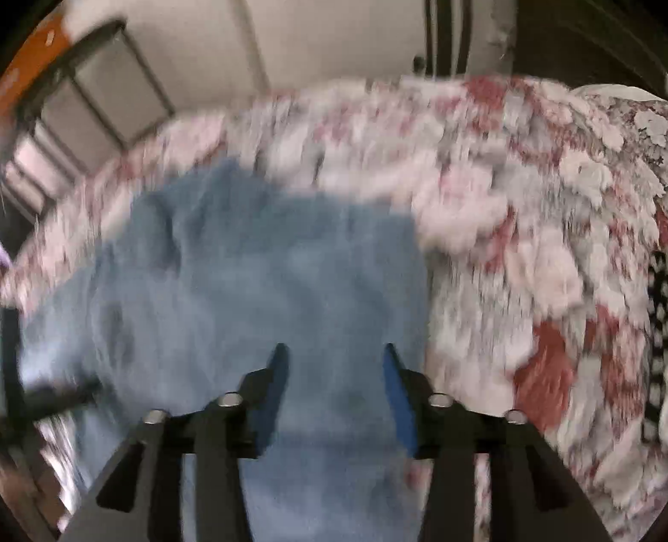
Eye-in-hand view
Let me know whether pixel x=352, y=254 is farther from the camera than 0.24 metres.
no
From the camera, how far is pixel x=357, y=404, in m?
About 0.138 metres from the camera.
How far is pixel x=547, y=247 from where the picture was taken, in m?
0.160 metres or so.
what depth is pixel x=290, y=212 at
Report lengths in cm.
I'd estimate 20.5 centimetres.
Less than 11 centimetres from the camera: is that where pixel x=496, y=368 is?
no
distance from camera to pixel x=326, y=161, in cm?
Around 21.2 centimetres.
